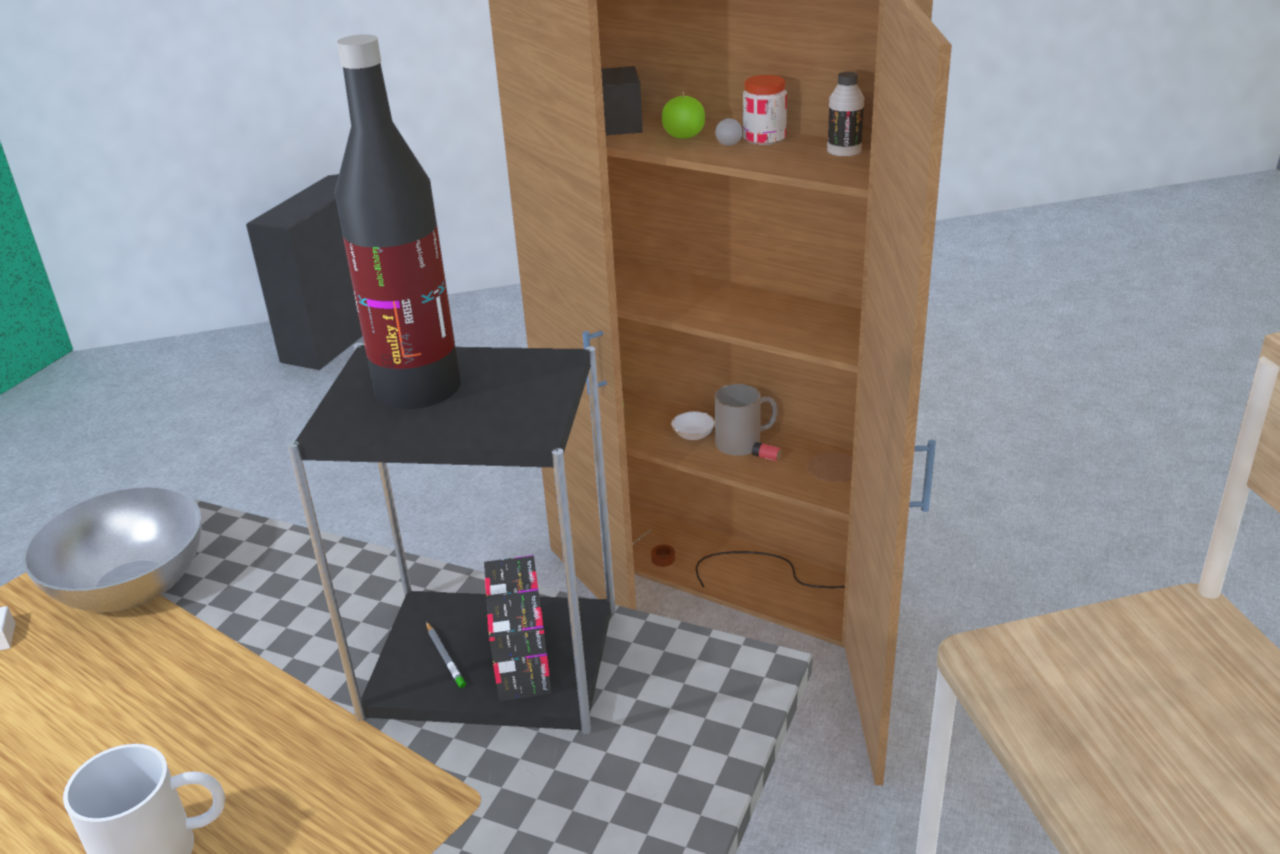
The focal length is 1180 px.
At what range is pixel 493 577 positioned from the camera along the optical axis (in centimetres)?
116.0

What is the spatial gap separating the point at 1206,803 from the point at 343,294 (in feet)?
8.257

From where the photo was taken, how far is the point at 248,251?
333.7cm

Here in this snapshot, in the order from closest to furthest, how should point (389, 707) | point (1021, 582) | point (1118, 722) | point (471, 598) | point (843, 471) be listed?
point (389, 707), point (471, 598), point (1118, 722), point (843, 471), point (1021, 582)

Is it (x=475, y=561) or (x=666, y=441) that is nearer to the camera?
(x=666, y=441)

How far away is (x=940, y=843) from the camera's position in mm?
1834

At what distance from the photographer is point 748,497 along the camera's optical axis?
2.401m

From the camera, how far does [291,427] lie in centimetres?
295.8

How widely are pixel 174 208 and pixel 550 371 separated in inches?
99.76

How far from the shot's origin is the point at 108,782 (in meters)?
1.016

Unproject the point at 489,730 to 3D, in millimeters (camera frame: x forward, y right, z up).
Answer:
(1125, -143, -289)

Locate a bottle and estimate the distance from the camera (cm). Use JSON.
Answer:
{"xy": [392, 245], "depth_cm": 93.2}

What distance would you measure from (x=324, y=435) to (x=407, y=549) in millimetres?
1574

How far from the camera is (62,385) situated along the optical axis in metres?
3.196

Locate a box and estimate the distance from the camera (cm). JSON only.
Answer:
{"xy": [516, 628], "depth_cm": 109.6}

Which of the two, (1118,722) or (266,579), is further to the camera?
(1118,722)

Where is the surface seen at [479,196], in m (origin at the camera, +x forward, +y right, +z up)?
(3.420, -0.464, 0.666)

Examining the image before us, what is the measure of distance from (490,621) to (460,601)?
16.2cm

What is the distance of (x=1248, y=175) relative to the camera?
13.224 feet
